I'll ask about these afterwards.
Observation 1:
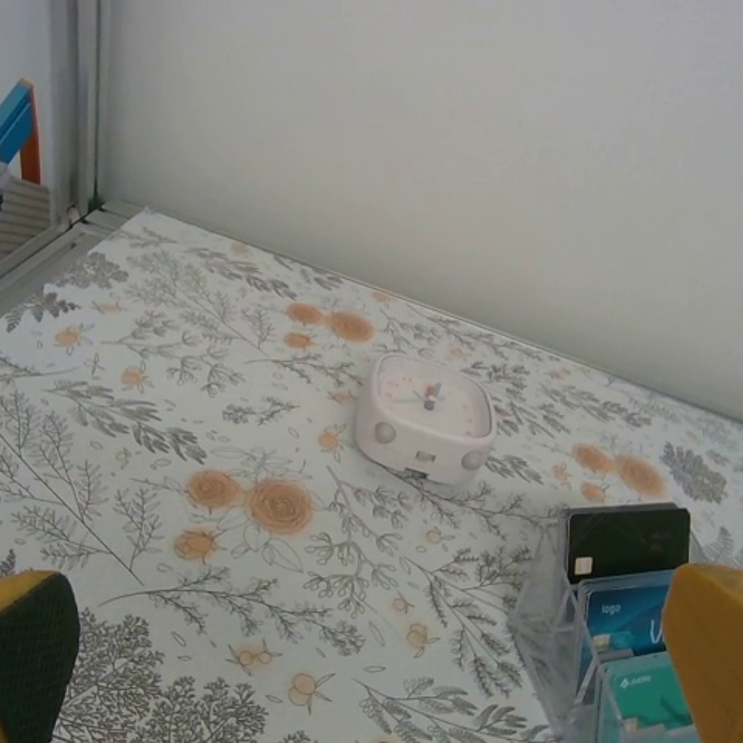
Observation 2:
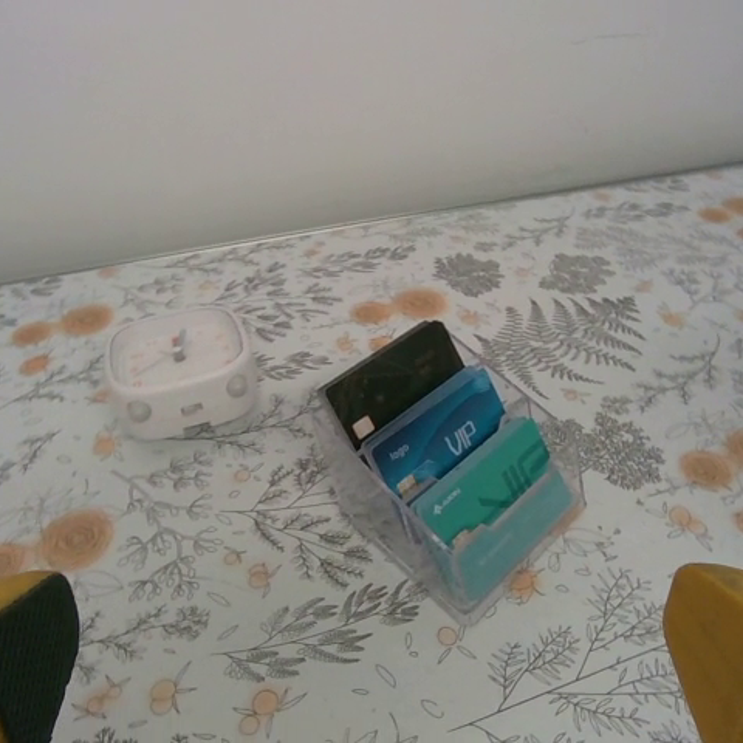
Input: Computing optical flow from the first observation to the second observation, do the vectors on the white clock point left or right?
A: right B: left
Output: B
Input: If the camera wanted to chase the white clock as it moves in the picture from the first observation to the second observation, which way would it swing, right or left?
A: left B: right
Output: A
